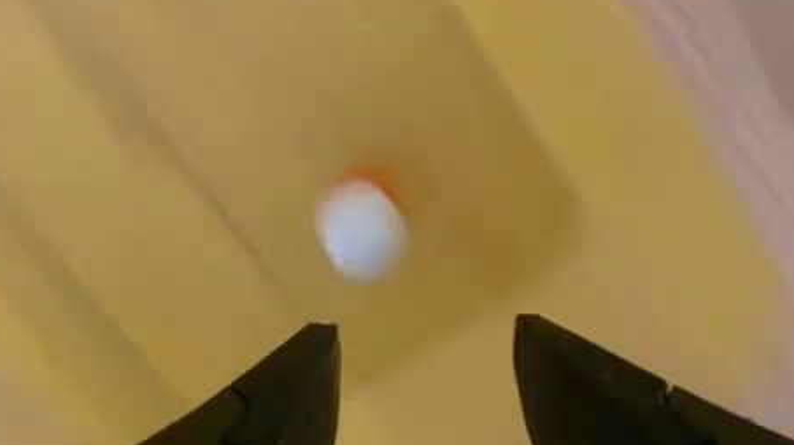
the small bottle measured width = 0.02 meters
